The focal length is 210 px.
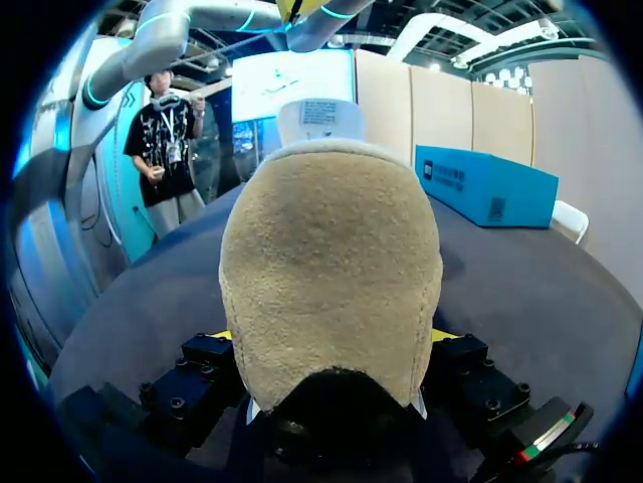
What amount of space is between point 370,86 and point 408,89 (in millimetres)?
484

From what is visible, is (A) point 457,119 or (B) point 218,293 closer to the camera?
(B) point 218,293

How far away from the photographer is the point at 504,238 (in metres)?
0.293

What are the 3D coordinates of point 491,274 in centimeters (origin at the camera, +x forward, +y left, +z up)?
(20.7, -19.1, -3.3)

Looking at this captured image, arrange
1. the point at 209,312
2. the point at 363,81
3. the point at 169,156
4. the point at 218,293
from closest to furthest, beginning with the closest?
the point at 209,312 < the point at 218,293 < the point at 169,156 < the point at 363,81

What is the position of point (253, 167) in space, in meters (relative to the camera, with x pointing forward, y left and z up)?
(1.954, 0.846, 0.822)

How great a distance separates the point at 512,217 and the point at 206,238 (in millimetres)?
602

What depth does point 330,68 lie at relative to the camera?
1.302m

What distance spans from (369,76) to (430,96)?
2.440 ft

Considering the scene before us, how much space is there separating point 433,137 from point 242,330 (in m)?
2.457

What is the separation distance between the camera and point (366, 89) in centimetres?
150.7

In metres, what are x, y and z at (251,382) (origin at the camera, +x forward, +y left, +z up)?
(0.058, 0.029, -0.046)

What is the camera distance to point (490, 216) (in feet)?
1.072

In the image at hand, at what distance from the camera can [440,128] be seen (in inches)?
72.52

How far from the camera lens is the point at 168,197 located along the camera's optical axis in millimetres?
925

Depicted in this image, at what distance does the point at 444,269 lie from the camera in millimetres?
225

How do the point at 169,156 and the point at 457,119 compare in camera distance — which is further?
the point at 457,119

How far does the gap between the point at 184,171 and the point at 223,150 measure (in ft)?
3.526

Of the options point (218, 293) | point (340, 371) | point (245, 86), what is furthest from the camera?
point (245, 86)

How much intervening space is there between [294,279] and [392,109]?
2.192 meters

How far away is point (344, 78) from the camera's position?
136.1cm

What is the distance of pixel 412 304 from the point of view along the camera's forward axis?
6.1cm

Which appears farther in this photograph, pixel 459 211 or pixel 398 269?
pixel 459 211
